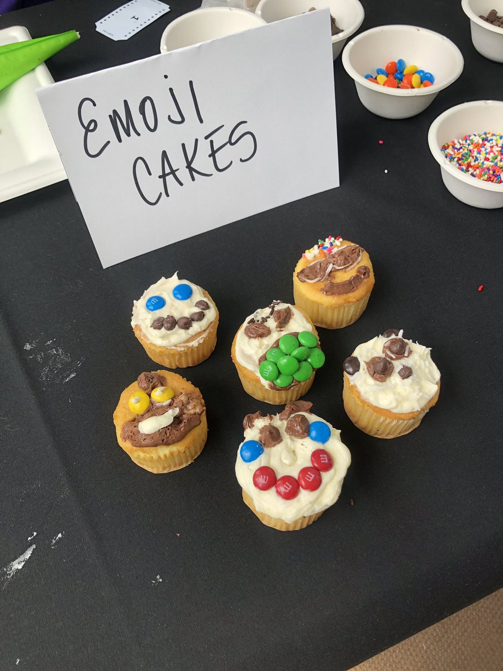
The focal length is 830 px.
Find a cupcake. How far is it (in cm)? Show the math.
Location: (291, 466)
Endpoints: (285, 530), (298, 400)
Apparent size = sqrt((298 - 285)^2 + (530 - 400)^2) = 131 px
Actual size ≈ 7.9 cm
Distance = focal length * actual size / apparent size = 830 * 7.9 / 131 = 50.1 cm
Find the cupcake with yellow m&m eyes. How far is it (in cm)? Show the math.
Location: (161, 421)
Endpoints: (153, 372), (167, 472)
Apparent size = sqrt((167 - 153)^2 + (472 - 372)^2) = 101 px
Actual size ≈ 6.5 cm
Distance = focal length * actual size / apparent size = 830 * 6.5 / 101 = 53.4 cm
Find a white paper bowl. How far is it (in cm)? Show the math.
Location: (412, 53)
Endpoints: (346, 71), (463, 61)
Apparent size = sqrt((463 - 346)^2 + (71 - 61)^2) = 117 px
Actual size ≈ 10.0 cm
Distance = focal length * actual size / apparent size = 830 * 10.0 / 117 = 70.9 cm
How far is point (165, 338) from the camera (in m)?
0.561
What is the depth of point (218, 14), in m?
0.712
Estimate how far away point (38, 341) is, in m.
0.607
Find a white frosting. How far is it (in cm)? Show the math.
Location: (292, 466)
Endpoints: (237, 474), (348, 466)
Apparent size = sqrt((348 - 237)^2 + (474 - 466)^2) = 111 px
Actual size ≈ 6.8 cm
Distance = focal length * actual size / apparent size = 830 * 6.8 / 111 = 50.8 cm
